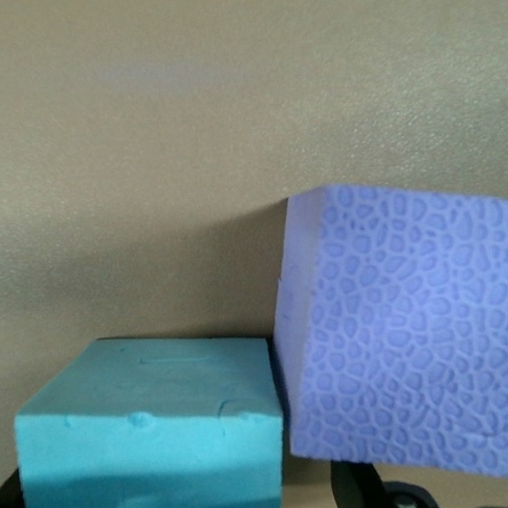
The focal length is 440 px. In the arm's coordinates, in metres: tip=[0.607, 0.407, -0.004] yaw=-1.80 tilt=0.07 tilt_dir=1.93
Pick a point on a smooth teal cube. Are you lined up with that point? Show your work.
Smooth teal cube: pixel (153, 445)
Going straight down, the gripper lands at: (202, 437)
Gap right in the picture ≈ -0.003 m
Gap up in the picture ≈ 0.033 m
Picture right, in the arm's axes = (cos(yaw), sin(yaw)) = (cos(-1.80), sin(-1.80)) = (-0.227, -0.974)
Picture up, in the arm's axes = (-sin(yaw), cos(yaw)) = (0.974, -0.227)
Move = gap right × picture right + gap up × picture up = -0.003 × (-0.227, -0.974) + 0.033 × (0.974, -0.227) = (0.033, -0.005) m
Goal = tip + move = (0.607, 0.407) + (0.033, -0.005) = (0.640, 0.402) m
Distance to move = √(0.033² + (-0.005)²) = 0.033 m
Lined up (within 0.02 m)? 0.033 ≥ 0.02, so no
